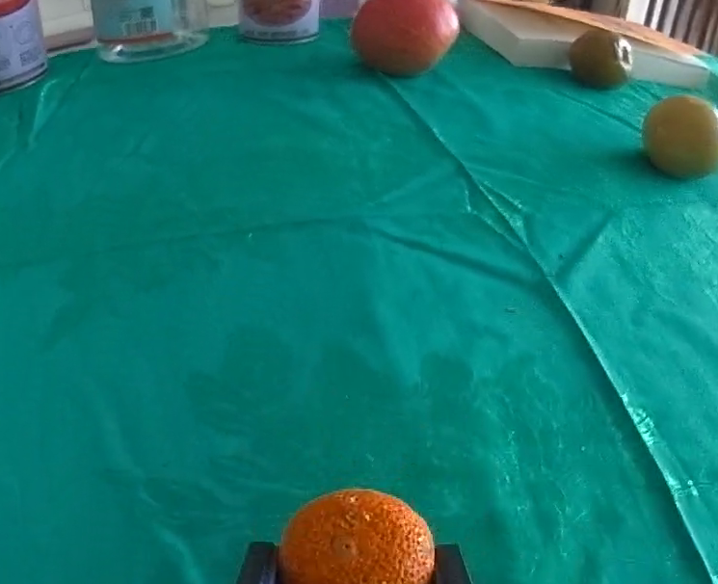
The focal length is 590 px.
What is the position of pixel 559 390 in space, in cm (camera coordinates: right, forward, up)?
(6.4, 18.1, -3.0)

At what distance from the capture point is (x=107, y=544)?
132 millimetres

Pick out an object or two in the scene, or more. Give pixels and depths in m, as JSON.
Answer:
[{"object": "brownish pear", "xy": [599, 59], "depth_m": 0.390}, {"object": "small orange tangerine", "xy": [355, 578], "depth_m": 0.098}, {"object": "green tablecloth", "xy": [260, 309], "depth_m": 0.200}, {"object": "green-yellow pear", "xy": [686, 137], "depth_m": 0.286}, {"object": "red apple", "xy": [404, 27], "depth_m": 0.341}]

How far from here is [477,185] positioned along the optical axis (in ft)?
0.89

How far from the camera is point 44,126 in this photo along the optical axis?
0.32m

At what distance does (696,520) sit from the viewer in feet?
0.48

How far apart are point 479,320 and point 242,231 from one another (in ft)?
0.33

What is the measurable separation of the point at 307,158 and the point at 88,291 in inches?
4.90

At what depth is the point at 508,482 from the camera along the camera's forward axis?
0.15 metres

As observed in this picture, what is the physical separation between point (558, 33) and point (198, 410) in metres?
0.41

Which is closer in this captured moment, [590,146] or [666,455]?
[666,455]

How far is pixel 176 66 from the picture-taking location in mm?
390

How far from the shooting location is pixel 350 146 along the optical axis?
29.4 centimetres

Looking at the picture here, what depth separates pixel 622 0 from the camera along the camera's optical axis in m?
2.09

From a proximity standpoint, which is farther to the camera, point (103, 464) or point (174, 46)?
point (174, 46)

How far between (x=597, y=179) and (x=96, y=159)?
257 millimetres

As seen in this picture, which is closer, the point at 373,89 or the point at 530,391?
the point at 530,391

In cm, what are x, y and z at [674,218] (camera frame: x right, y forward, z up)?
(15.9, 27.4, 4.4)
